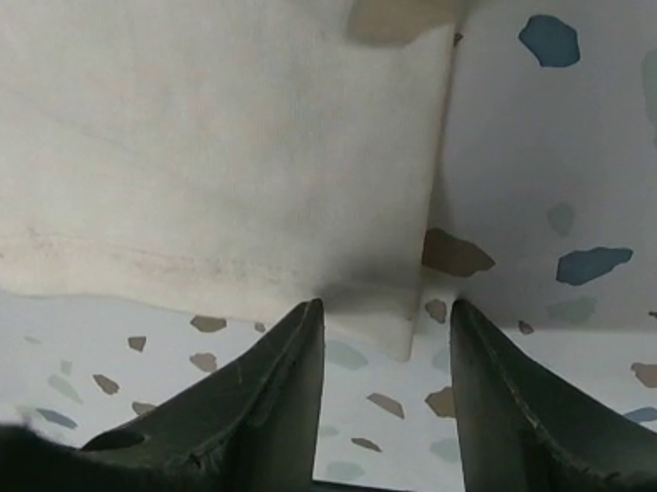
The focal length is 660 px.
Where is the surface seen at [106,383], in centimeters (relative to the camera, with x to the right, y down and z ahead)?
(-7.2, 4.5, 22.5)

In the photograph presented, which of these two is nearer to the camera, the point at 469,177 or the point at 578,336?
the point at 469,177

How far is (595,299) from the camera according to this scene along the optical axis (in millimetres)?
132

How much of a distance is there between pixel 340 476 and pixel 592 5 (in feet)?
0.610

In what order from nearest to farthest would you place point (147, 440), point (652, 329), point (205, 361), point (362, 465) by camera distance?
point (147, 440) < point (652, 329) < point (205, 361) < point (362, 465)

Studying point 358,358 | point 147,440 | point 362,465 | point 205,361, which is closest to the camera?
point 147,440

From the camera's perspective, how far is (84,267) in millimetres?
172

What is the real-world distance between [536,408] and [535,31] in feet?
0.177

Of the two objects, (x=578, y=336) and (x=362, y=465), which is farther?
(x=362, y=465)

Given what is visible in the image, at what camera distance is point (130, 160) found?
0.461 feet

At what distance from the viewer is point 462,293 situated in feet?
0.466

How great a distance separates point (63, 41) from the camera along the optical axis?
0.400 feet

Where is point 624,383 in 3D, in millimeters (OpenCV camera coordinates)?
(70, 33, 150)

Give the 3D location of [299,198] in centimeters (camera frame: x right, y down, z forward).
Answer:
(-0.5, -0.9, 13.3)

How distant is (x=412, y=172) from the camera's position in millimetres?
120

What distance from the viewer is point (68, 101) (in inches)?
5.23

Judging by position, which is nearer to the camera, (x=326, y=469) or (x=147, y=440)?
(x=147, y=440)

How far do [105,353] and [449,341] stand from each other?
0.115 metres

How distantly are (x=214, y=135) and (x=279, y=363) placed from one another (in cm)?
4.8

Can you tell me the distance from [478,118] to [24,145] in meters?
0.097

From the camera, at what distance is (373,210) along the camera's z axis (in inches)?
5.11

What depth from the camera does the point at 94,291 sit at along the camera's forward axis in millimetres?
178

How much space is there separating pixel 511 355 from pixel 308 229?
52 millimetres
